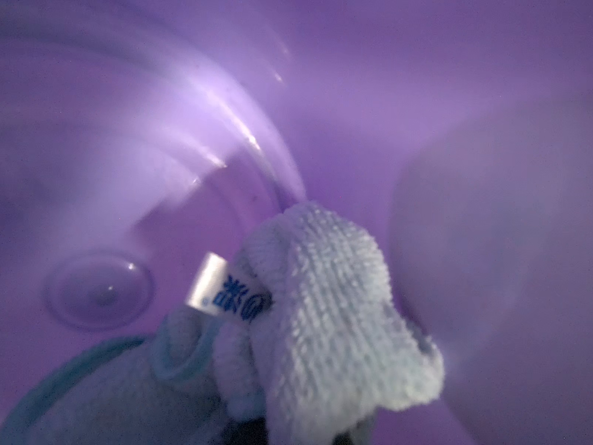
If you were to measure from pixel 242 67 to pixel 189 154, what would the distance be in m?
0.03

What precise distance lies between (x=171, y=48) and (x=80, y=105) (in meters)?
0.03

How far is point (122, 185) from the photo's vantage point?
0.268 feet

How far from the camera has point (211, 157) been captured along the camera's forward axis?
0.09m

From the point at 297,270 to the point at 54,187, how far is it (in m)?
0.08

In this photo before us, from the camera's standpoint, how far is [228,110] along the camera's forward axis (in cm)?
8.0

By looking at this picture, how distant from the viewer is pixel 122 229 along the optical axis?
0.280ft

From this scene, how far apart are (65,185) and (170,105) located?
0.128 ft

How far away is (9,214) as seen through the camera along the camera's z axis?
7.3 cm

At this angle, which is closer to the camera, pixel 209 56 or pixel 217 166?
pixel 209 56

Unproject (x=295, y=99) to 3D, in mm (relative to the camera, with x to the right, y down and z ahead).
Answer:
(0, -34, 72)

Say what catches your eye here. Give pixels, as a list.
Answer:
- cloth (330, 308)
- white printed tag (215, 284)

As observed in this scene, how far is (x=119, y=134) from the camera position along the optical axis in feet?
0.26

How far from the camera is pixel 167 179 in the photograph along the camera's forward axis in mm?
87

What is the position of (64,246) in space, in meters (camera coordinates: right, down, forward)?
(-0.075, 0.007, 0.081)

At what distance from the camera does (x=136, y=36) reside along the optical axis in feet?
0.22
